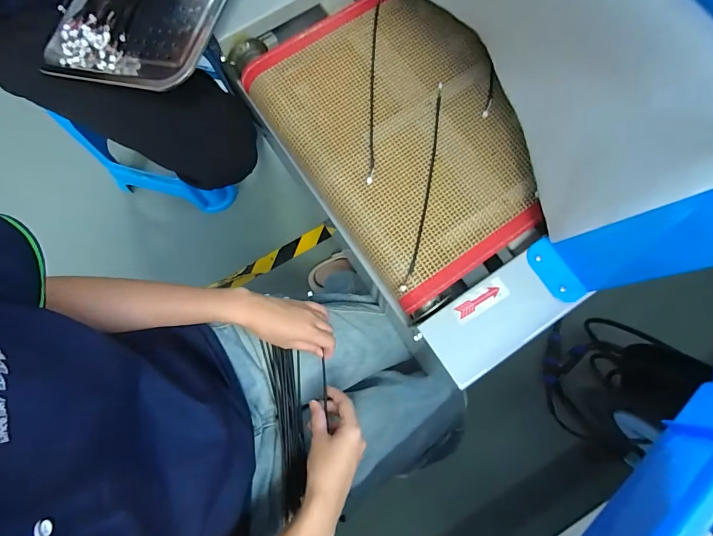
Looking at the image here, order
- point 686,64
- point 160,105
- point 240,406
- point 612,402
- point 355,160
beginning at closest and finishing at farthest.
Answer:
point 686,64, point 240,406, point 355,160, point 160,105, point 612,402

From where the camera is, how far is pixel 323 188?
1.597 feet

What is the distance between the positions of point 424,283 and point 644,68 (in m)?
0.27

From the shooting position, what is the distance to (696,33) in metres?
0.21

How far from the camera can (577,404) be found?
943 millimetres

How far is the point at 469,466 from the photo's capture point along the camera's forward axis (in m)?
1.00

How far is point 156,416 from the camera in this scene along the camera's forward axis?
319mm

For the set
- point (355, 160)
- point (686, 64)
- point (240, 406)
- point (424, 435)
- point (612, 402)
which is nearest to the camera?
point (686, 64)

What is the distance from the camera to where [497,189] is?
0.47 m

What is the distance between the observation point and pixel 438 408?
54.7 centimetres

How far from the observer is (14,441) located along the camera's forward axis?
220mm

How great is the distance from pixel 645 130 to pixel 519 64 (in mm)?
180

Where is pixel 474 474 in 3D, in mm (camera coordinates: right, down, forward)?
(314, 547, 981)

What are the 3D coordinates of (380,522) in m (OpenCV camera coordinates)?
(0.065, 0.680, 0.989)

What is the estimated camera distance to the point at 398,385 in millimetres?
556

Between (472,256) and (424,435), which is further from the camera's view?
(424,435)

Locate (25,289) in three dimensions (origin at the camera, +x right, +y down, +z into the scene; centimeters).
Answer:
(-25.2, 1.6, 28.1)

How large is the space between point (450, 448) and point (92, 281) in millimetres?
564

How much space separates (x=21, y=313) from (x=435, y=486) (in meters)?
1.03

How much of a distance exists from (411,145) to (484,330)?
250 millimetres

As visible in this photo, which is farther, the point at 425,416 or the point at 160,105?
the point at 160,105

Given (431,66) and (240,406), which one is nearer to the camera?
(240,406)

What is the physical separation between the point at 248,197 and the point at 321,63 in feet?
3.09
